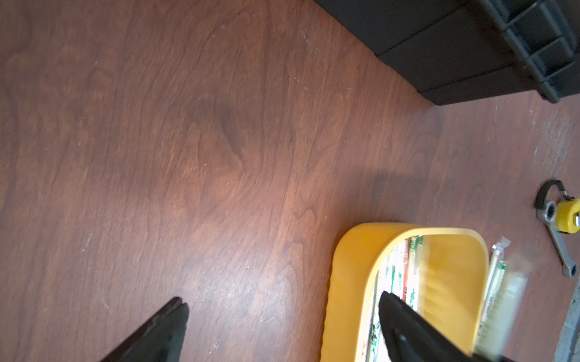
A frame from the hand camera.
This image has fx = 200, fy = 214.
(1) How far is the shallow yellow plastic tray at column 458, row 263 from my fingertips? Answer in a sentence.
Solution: Measured from the fingertips, the shallow yellow plastic tray at column 458, row 263 is 24.0 cm away.
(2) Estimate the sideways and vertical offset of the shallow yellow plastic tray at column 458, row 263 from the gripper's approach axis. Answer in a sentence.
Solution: To center the shallow yellow plastic tray at column 458, row 263 on the tool axis, the gripper moves 19.6 cm right and 9.2 cm down.
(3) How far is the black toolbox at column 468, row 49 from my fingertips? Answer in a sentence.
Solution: Measured from the fingertips, the black toolbox at column 468, row 49 is 21.5 cm away.
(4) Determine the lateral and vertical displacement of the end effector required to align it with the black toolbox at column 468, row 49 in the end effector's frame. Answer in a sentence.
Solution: The in-plane displacement from the gripper axis to the black toolbox at column 468, row 49 amounts to 14.2 cm right and 10.4 cm up.
